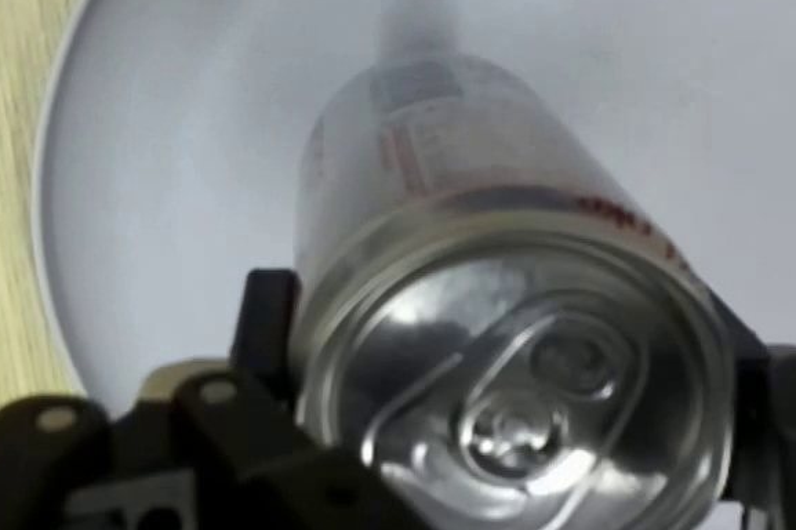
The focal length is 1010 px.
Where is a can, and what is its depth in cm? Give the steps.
Pixel: (512, 359)
Endpoints: (304, 297), (711, 297)
Span in the image = 711 − 304 = 407 px
Physical span ≈ 5.3 cm
Depth = focal length × physical span / span in the image = 1010 × 5.3 / 407 = 13.2 cm
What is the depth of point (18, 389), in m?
0.298
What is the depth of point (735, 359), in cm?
13.1
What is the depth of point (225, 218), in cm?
26.7
